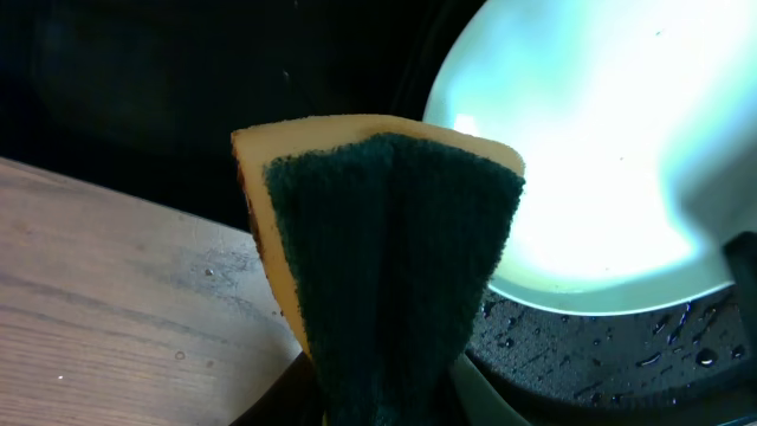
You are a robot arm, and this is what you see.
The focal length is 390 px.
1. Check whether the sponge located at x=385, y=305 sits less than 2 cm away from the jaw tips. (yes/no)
no
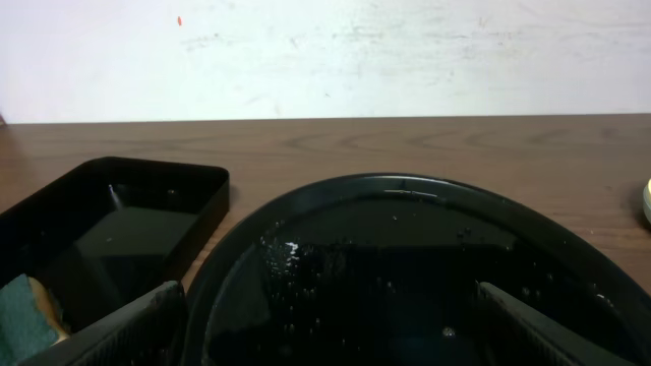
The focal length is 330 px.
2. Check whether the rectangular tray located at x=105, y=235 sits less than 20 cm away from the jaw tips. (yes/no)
no
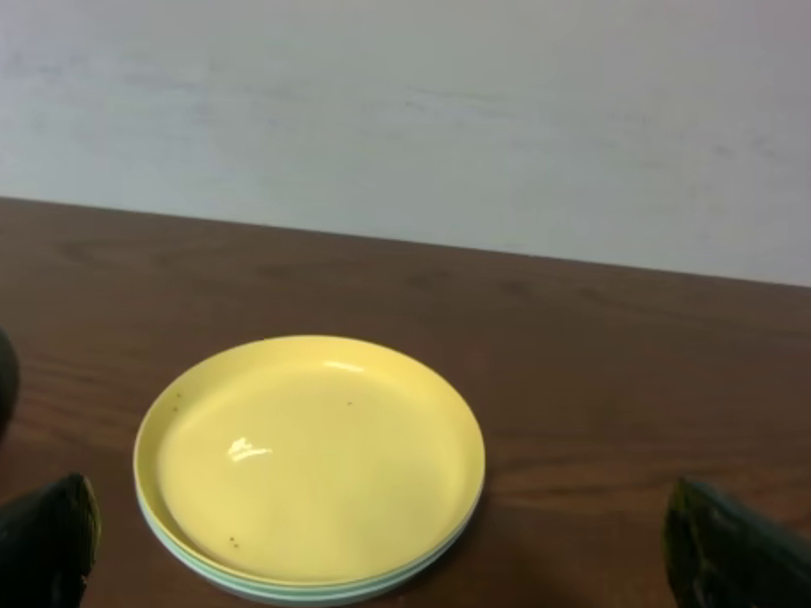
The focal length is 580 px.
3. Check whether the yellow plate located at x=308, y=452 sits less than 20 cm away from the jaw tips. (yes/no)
no
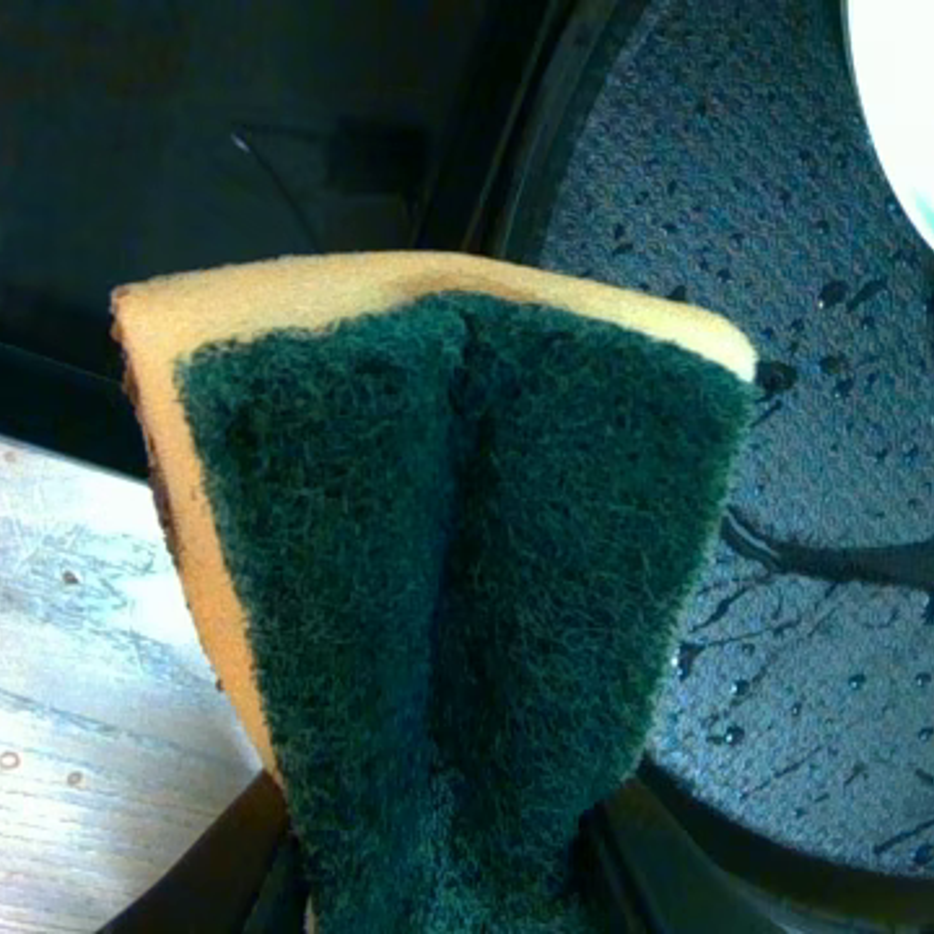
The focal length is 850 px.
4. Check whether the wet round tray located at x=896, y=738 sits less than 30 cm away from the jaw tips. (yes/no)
yes
